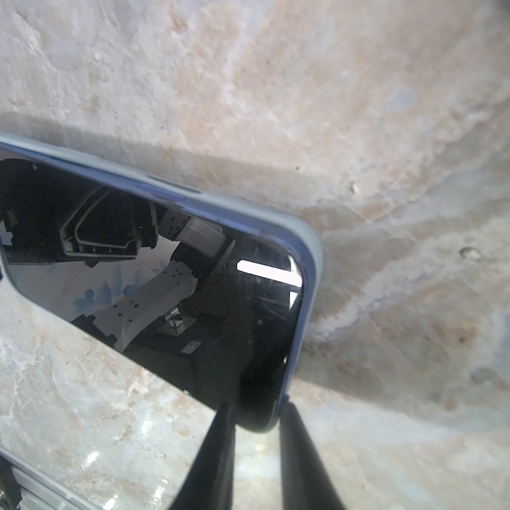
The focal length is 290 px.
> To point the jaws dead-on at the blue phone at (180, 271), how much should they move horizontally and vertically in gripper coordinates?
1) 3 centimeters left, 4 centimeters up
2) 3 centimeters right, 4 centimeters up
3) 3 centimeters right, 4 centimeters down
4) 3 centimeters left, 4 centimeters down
1
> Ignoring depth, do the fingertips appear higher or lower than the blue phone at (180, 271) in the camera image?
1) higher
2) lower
2
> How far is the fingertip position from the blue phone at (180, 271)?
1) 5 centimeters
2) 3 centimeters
1
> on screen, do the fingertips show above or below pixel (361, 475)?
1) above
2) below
1
